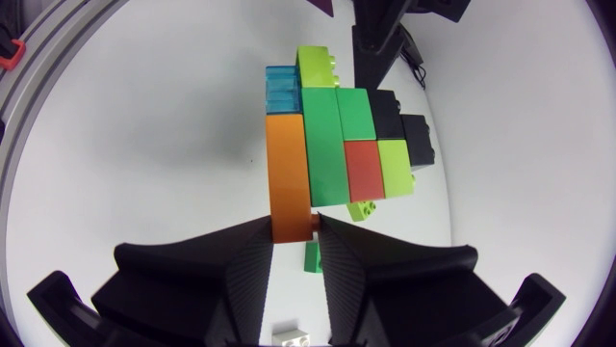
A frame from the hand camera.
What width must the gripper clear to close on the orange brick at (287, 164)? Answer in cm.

~1.9 cm

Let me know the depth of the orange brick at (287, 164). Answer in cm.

~10.4 cm

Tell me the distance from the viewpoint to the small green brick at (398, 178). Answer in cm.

~10.7 cm

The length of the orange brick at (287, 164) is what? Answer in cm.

~6.2 cm

